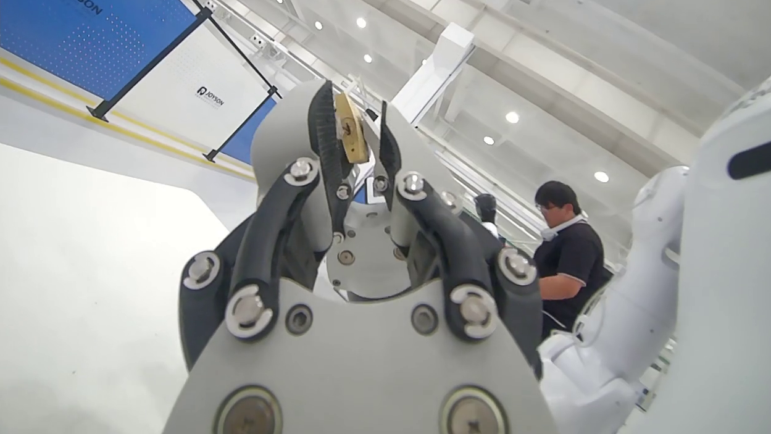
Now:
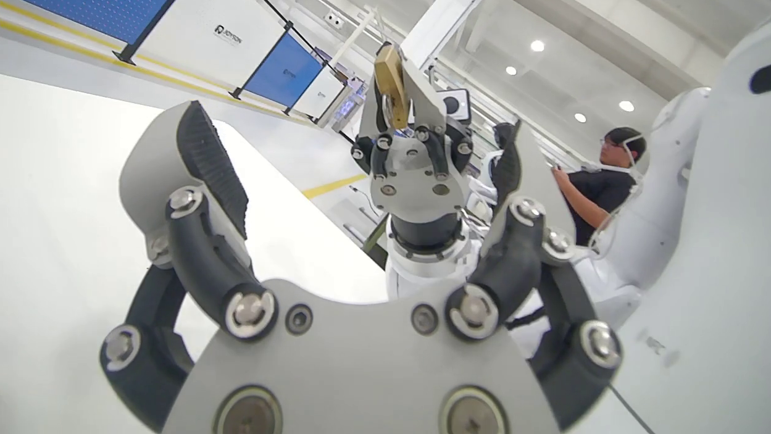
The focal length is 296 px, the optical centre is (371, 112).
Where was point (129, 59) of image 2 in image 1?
[102, 115]
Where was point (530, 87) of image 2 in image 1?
[508, 157]
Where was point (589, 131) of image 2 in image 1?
hidden
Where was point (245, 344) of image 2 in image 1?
on the gripper
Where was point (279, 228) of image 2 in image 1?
hidden
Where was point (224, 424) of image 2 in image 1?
on the gripper
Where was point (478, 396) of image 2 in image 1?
on the gripper
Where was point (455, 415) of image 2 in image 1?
on the gripper
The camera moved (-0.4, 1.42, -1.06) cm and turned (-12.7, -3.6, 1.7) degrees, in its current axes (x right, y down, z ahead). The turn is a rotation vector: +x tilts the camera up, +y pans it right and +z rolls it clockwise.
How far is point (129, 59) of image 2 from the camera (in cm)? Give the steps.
Match in image 1: (102, 115)
Lens distortion: too large to triangulate
Estimated depth ≈ 221.6 cm
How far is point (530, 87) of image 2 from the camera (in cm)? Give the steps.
Match in image 1: (508, 157)
Lens distortion: small
Corrected for the turn = (508, 157) rotated by (12.7, 3.6, -1.7) degrees = (531, 87)
Disparity in x = 531 - 530 = 1 px, too small to triangulate
Estimated depth ≈ 663.6 cm
